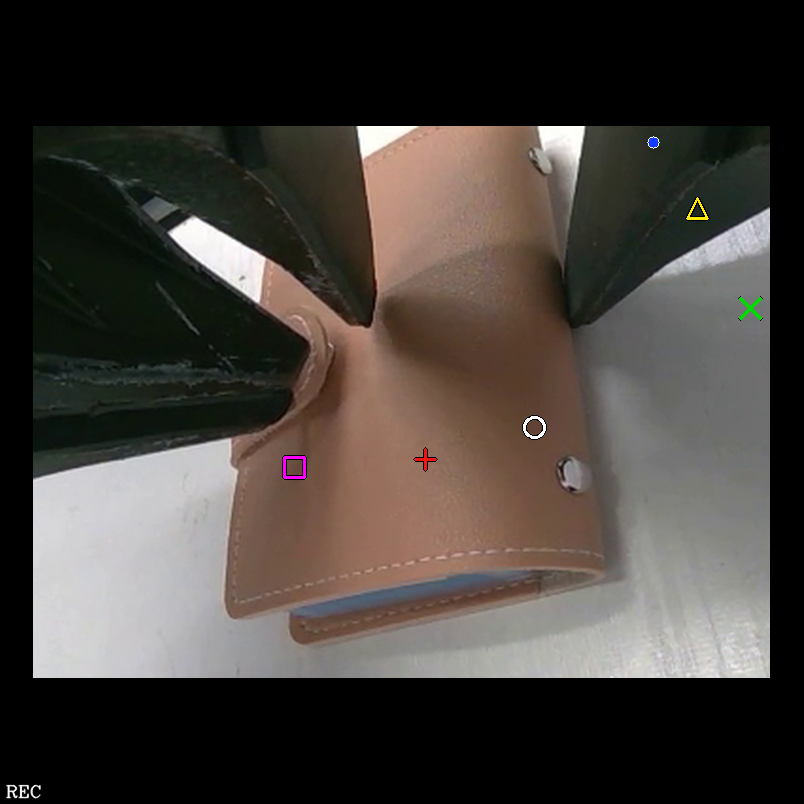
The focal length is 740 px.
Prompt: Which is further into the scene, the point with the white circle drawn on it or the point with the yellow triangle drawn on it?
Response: The point with the white circle drawn on it, by depth.

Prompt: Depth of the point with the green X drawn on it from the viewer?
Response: The depth is 5 inches.

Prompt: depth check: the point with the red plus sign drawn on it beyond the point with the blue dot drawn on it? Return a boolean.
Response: True

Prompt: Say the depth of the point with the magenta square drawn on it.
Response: It's 6 inches away.

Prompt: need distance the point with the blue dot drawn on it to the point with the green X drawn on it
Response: Roughly 2 inches in a straight line.

